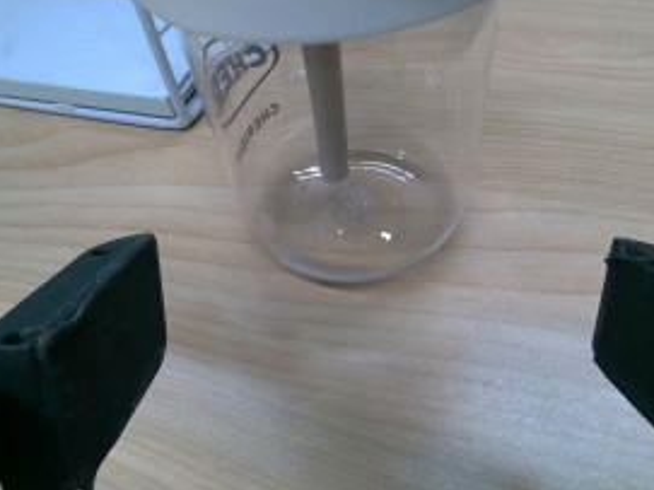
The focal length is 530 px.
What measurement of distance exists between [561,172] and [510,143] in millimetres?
22

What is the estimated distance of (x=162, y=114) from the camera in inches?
8.24

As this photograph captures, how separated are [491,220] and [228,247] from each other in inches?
3.40

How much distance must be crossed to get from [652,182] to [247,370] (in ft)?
0.476

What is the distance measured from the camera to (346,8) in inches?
3.63

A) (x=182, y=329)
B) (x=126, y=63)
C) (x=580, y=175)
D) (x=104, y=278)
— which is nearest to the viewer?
(x=104, y=278)

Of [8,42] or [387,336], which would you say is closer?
[387,336]

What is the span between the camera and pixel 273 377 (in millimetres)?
144

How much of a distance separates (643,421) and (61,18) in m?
0.284

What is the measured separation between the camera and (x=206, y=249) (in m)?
0.174

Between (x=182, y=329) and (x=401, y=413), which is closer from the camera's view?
(x=401, y=413)

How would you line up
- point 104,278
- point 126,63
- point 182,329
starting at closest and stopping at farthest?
point 104,278, point 182,329, point 126,63

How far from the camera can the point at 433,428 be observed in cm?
13.1

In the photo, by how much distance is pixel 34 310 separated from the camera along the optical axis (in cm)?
7.1

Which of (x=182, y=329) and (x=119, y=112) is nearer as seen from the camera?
(x=182, y=329)

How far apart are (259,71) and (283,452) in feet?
0.300

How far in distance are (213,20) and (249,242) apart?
0.281ft

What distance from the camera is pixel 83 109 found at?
223 millimetres

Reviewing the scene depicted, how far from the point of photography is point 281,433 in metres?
0.134

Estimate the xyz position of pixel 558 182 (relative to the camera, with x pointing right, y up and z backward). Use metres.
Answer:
(0.079, 0.021, -0.177)

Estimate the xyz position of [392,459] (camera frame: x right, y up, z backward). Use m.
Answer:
(0.016, -0.052, -0.127)

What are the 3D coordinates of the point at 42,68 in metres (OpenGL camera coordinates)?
(-0.122, 0.076, -0.226)

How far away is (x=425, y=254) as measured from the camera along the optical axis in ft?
0.537
